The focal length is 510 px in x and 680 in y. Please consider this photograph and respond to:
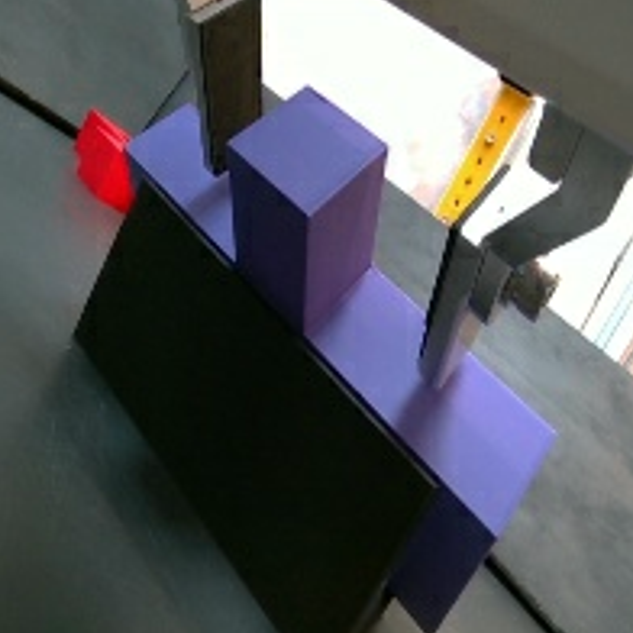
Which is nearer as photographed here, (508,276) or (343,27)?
(508,276)

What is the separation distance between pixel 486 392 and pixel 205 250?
3.42 inches

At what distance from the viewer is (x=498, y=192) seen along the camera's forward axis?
0.337 ft

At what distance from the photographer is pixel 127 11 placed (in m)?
0.507

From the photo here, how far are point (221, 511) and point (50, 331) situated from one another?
76 millimetres

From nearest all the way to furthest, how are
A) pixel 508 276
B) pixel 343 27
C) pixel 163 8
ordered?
pixel 508 276
pixel 163 8
pixel 343 27

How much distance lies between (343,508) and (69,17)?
1.476 ft

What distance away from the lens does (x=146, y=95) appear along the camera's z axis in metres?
0.526

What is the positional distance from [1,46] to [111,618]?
396 mm

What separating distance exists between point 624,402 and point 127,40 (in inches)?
20.12

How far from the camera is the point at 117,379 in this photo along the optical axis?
16.3cm

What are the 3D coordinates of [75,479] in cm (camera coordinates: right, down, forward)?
(-5.9, 3.0, 11.9)

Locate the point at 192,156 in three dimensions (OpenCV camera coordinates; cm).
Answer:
(-4.4, -4.3, 18.0)

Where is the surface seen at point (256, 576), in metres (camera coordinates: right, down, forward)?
(-0.016, 0.053, 0.135)

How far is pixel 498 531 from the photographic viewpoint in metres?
0.119

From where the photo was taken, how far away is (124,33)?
501 mm

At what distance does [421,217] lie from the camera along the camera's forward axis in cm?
49.3

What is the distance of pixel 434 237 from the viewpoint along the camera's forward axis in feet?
1.580

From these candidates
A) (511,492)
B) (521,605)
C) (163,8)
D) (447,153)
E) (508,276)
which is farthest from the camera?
(447,153)

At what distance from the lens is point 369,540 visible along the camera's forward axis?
12.5 centimetres

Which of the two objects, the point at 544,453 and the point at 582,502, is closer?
the point at 544,453

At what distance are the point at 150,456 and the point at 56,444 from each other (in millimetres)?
31
